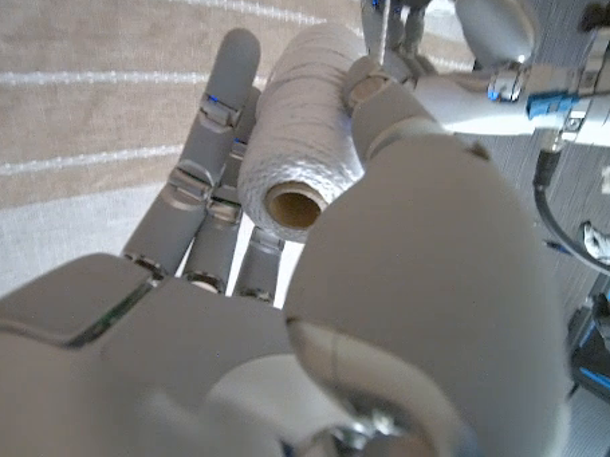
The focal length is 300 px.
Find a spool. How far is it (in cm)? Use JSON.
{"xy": [305, 134], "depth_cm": 10.4}
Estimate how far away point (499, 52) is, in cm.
21.6
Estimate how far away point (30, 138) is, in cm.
40.5
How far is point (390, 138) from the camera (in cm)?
8.1
